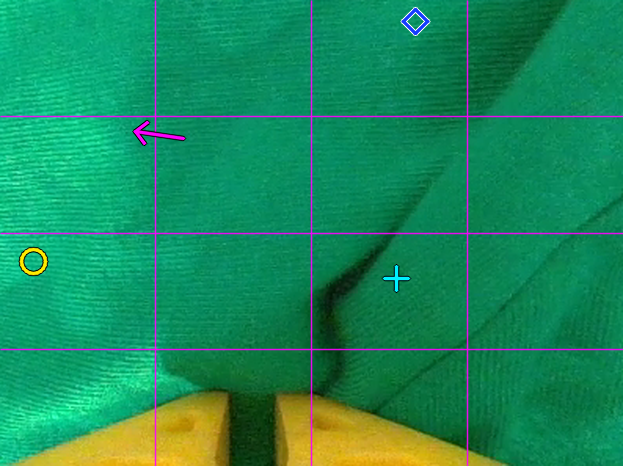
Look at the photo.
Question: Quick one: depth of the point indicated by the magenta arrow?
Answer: About 3.3 in.

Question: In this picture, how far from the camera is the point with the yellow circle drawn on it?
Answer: About 3.7 in.

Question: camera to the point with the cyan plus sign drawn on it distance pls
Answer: About 3.3 in.

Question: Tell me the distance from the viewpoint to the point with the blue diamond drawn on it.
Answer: About 3.0 in.

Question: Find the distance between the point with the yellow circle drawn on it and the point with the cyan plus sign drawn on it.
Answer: About 2.2 in.

